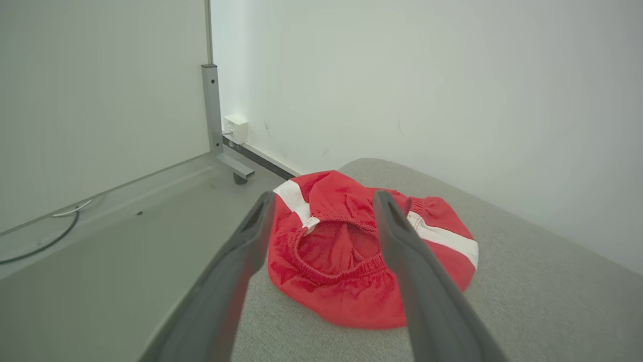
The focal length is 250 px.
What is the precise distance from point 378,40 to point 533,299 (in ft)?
1.986

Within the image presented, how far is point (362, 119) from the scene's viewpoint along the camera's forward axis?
27.45 inches

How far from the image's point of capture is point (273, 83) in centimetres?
81.4

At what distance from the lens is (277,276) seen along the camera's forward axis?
251 millimetres

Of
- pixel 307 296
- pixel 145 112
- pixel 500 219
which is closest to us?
pixel 307 296

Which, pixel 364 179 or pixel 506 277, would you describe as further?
pixel 364 179

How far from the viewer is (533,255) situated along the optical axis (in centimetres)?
33.3

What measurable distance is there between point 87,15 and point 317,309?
0.691 m

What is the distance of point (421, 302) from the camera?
66mm

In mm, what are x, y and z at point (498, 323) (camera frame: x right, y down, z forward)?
(181, 137, 244)

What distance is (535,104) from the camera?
485mm

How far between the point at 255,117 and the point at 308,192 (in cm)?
67.9

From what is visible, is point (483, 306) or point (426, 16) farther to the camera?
point (426, 16)

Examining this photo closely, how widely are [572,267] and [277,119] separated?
82.9cm

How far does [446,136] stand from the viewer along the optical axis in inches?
23.56

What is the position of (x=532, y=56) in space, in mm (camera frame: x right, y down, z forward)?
(410, -267, 458)

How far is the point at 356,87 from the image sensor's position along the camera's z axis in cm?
66.9
